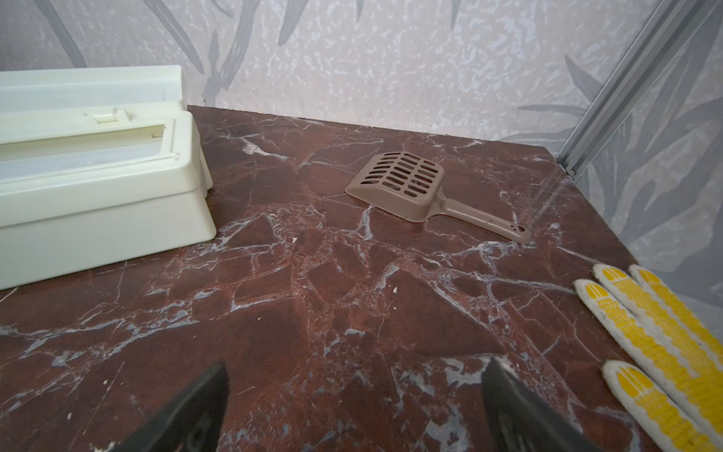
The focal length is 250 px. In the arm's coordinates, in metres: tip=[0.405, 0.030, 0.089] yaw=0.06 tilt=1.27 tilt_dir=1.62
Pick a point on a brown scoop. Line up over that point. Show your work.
Brown scoop: at (399, 176)
Spot straight below the gripper: (345, 424)
Offset right in the image ≈ 0.053 m
Offset up in the image ≈ 0.211 m
Image right, in the arm's axes = (cos(yaw), sin(yaw)) = (cos(0.06), sin(0.06)) = (0.998, 0.060)
Image up, in the arm's axes = (-sin(yaw), cos(yaw)) = (-0.060, 0.998)
Move = offset right × image right + offset up × image up = 0.053 × (0.998, 0.060) + 0.211 × (-0.060, 0.998) = (0.040, 0.214) m
New position = tip + move = (0.405, 0.030) + (0.040, 0.214) = (0.445, 0.244) m
Distance to move = √(0.040² + 0.214²) = 0.218 m
Lined up before the move (within 0.02 m)? 0.218 ≥ 0.02, so no
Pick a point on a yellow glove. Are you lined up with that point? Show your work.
Yellow glove: at (646, 332)
Spot straight below the gripper: (345, 424)
Offset right in the image ≈ 0.235 m
Offset up in the image ≈ 0.061 m
Image right, in the arm's axes = (cos(yaw), sin(yaw)) = (cos(0.06), sin(0.06)) = (0.998, 0.060)
Image up, in the arm's axes = (-sin(yaw), cos(yaw)) = (-0.060, 0.998)
Move = offset right × image right + offset up × image up = 0.235 × (0.998, 0.060) + 0.061 × (-0.060, 0.998) = (0.231, 0.075) m
New position = tip + move = (0.405, 0.030) + (0.231, 0.075) = (0.636, 0.105) m
Distance to move = √(0.231² + 0.075²) = 0.243 m
Lined up (within 0.02 m)? 0.243 ≥ 0.02, so no
